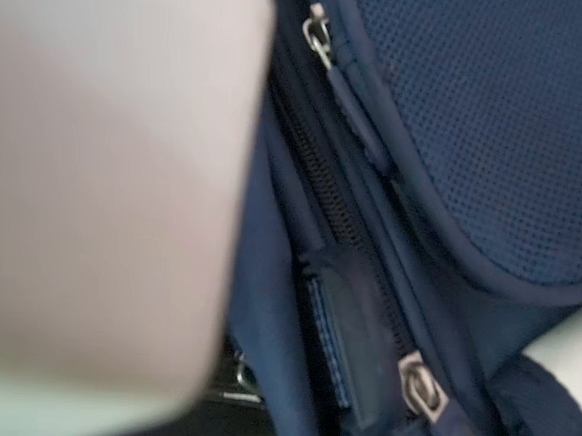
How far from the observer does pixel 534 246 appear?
0.080 meters

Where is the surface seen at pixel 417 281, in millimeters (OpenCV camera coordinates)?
(30, 14, 91)

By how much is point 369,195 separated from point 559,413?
0.059m

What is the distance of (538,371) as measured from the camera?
0.267ft

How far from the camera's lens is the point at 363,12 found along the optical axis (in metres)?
0.088

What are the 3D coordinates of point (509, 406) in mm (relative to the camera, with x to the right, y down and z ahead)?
(48, 38, 81)

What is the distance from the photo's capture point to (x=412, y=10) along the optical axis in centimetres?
8.9

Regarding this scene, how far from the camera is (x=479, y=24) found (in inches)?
3.56

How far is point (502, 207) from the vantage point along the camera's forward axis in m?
0.082

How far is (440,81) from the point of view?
87mm

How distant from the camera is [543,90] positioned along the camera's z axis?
89 mm

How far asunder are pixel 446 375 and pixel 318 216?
0.149 feet

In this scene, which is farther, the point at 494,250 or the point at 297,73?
the point at 297,73

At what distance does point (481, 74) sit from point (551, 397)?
0.223ft

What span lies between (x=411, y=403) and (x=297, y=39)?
0.084 m

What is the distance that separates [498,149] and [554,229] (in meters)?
0.020

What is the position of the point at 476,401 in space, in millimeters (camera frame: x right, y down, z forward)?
(43, 40, 87)

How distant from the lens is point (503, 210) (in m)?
0.082

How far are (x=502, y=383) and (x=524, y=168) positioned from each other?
0.045 m
